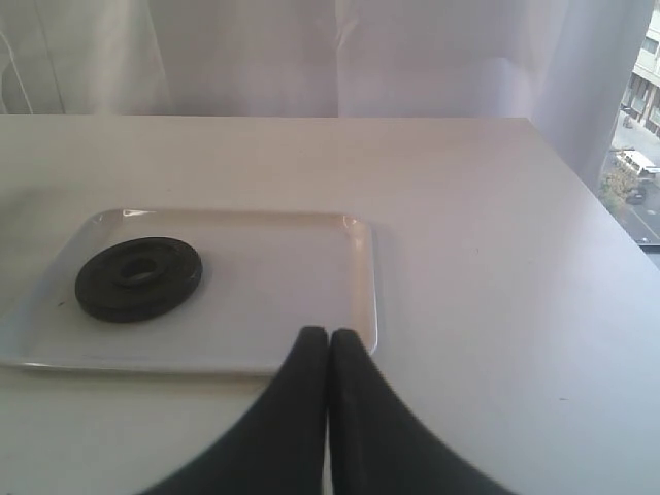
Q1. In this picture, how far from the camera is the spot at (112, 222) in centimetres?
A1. 43.3 centimeters

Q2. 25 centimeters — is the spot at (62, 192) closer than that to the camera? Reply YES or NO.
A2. NO

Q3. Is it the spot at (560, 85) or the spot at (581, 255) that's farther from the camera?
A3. the spot at (560, 85)

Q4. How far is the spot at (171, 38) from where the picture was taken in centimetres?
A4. 63.1 centimeters

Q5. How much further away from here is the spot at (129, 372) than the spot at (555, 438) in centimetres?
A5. 4.5 centimeters

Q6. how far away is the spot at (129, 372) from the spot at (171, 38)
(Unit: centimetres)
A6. 46.9 centimeters

